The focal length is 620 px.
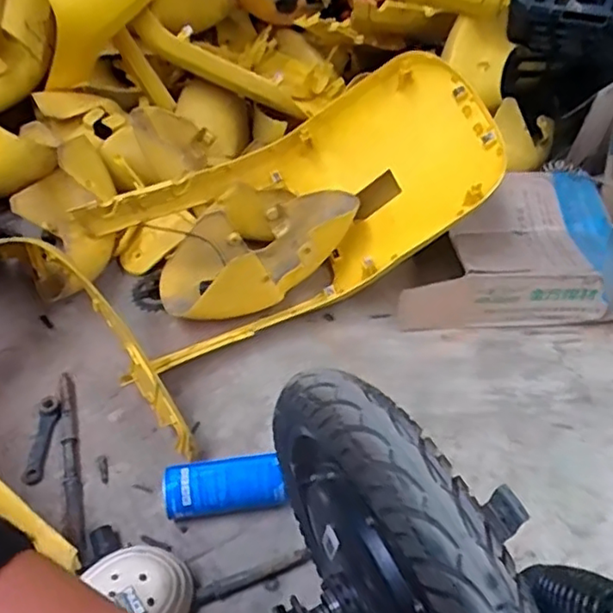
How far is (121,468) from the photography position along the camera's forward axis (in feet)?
2.719

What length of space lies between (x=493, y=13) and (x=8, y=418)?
3.424 feet

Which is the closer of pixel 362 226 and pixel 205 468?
pixel 205 468

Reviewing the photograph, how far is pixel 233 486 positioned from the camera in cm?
76.0

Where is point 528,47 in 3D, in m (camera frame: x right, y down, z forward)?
(0.415, -0.484, 1.166)

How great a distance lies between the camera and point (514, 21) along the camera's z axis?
3.720 ft

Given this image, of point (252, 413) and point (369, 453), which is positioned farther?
point (252, 413)

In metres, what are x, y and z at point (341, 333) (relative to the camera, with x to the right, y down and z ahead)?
(0.056, 0.043, 0.993)

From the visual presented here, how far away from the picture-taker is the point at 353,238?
1085mm

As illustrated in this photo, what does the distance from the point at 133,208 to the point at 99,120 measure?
0.262 m

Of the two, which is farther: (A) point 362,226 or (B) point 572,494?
(A) point 362,226

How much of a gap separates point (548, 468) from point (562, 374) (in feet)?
0.548

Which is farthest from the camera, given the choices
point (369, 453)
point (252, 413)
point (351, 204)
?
point (351, 204)

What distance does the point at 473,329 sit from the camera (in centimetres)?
101.9

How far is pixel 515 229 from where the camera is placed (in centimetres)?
108.7

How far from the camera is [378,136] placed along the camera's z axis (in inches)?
41.82

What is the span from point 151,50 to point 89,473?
90.9 cm

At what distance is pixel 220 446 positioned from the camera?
856 mm

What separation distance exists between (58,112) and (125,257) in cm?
37.6

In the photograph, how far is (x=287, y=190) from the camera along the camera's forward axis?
1.130 meters

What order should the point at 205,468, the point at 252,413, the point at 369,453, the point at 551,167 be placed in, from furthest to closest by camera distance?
the point at 551,167
the point at 252,413
the point at 205,468
the point at 369,453

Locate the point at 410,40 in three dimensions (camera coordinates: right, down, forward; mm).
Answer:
(232, -595, 1395)

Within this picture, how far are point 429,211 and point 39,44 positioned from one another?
90.5 centimetres
